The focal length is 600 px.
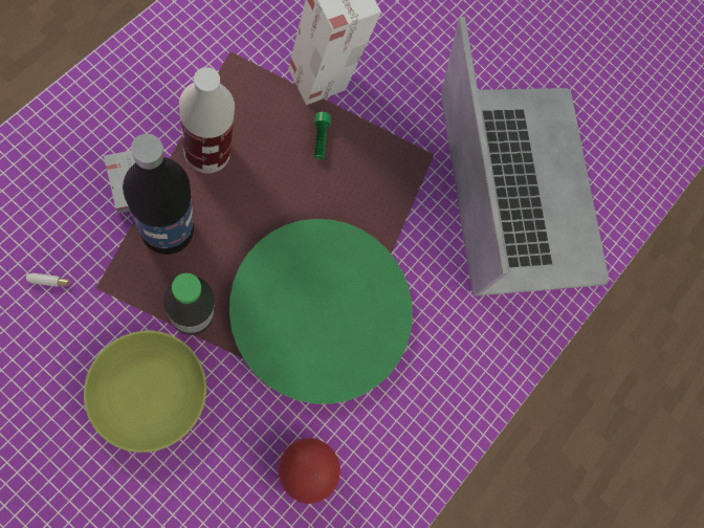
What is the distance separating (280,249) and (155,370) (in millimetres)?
244

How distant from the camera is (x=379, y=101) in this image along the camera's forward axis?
3.203 feet

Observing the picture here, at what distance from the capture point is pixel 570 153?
1024 mm

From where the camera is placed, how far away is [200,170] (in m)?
0.873

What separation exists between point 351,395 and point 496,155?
0.452m

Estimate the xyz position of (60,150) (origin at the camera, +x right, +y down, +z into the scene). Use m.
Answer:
(-0.424, -0.165, 0.840)

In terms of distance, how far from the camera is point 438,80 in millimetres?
1009

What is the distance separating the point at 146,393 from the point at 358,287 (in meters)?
0.338

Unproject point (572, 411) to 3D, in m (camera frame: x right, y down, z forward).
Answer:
(0.694, 0.465, 1.956)

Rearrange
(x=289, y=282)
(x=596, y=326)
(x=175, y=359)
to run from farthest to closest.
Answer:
1. (x=596, y=326)
2. (x=289, y=282)
3. (x=175, y=359)

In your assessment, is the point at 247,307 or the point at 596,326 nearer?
the point at 247,307

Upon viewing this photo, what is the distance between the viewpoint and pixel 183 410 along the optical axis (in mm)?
798

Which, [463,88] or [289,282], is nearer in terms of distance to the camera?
[463,88]

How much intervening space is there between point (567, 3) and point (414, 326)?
657 mm

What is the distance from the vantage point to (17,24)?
1.789 meters

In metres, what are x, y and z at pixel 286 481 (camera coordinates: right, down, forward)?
(-0.084, 0.279, 0.766)

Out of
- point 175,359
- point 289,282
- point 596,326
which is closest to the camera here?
point 175,359

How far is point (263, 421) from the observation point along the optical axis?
83.1 cm

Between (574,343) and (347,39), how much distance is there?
4.979 feet

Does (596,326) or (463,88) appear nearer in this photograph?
(463,88)

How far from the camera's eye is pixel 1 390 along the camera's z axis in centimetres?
75.9

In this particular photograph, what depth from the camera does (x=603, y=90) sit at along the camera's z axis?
3.547ft

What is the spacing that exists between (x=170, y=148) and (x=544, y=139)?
605 millimetres
